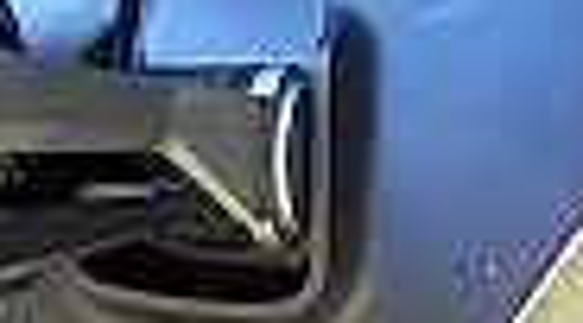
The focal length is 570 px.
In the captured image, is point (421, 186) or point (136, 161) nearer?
point (136, 161)

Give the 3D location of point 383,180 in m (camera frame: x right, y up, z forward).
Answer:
(0.062, -0.013, 0.393)

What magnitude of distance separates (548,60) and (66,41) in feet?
1.282

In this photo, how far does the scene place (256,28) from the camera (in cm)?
46.9

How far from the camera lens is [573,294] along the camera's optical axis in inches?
25.42

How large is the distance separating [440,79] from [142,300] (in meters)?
0.265

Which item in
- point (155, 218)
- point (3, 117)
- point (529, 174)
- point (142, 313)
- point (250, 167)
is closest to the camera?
point (3, 117)

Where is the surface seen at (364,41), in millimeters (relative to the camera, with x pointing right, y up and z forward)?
(51, 87, 407)

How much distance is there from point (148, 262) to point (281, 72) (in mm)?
198

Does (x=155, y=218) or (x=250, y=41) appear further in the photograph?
(x=250, y=41)

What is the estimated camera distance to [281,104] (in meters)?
0.338

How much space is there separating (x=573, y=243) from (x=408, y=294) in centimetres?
10.5

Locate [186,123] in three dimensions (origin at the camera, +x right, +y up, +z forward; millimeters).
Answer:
(-51, 18, 271)

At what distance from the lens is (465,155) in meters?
0.382

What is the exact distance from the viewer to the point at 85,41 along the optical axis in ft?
1.602

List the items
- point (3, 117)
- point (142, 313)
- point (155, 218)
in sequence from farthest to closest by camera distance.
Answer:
point (142, 313) → point (155, 218) → point (3, 117)

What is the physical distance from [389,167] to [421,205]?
0.033 metres

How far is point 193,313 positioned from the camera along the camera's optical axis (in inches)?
16.90

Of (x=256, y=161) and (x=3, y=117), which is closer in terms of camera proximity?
(x=3, y=117)

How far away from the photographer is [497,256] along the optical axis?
37.1cm

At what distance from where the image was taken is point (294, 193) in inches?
13.74

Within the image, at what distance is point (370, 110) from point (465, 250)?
11.2 centimetres

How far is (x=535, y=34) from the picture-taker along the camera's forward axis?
0.378 m
